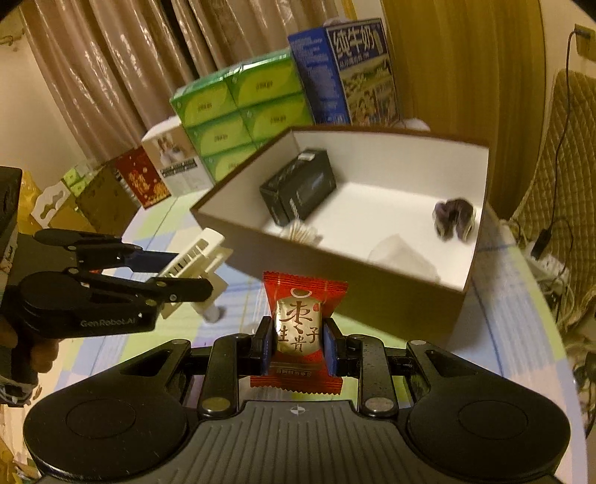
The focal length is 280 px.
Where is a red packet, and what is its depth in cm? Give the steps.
Location: (301, 301)
Endpoints: (295, 391), (309, 277)
Size in the image = √((309 − 295)² + (391 − 277)²) = 115 px
Actual size ≈ 5.9 cm
Distance from the camera = focal length × actual size ÷ size in the image = 280 × 5.9 ÷ 115 = 14.4 cm
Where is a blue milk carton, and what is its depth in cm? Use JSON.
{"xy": [342, 61], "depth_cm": 41.1}
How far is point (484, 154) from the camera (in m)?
0.285
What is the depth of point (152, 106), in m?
1.285
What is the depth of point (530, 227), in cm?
64.9
